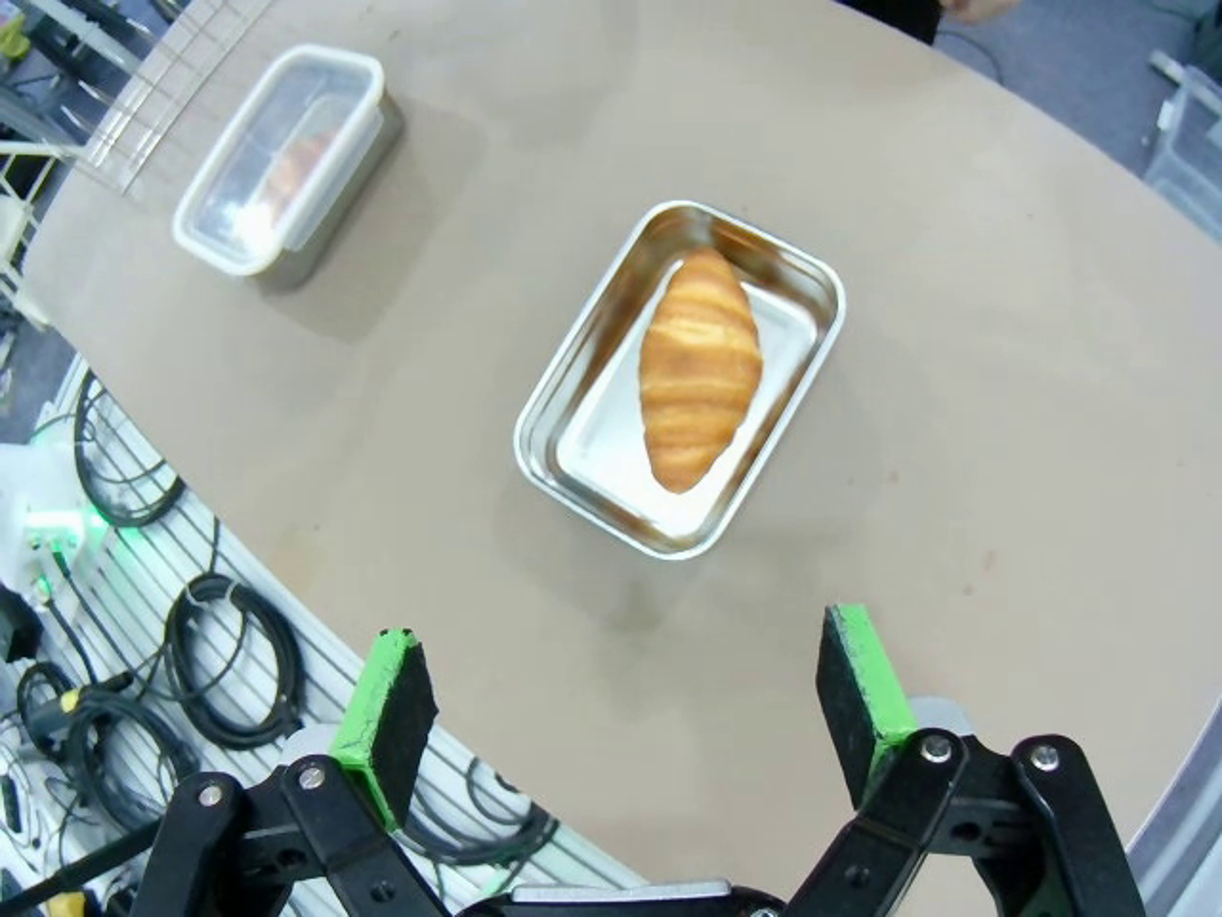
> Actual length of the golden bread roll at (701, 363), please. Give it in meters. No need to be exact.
0.14 m.
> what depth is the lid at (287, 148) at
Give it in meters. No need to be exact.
0.49 m.
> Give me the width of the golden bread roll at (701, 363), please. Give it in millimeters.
68 mm.
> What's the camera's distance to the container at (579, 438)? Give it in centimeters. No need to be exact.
43 cm.
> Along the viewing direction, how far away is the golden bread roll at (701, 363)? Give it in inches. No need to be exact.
15 in.
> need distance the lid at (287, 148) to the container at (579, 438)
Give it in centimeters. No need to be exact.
36 cm.
